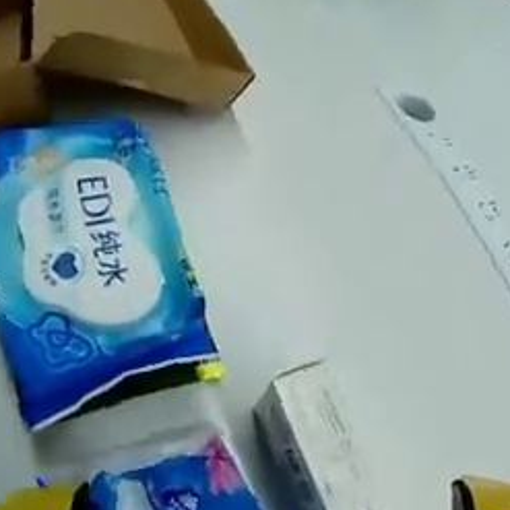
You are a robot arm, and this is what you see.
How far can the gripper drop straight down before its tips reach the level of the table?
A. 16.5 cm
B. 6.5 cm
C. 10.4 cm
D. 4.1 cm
C.
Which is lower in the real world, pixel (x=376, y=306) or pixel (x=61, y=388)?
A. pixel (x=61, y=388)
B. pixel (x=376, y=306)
B.
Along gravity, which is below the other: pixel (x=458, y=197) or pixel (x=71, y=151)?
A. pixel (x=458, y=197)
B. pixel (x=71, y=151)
A.
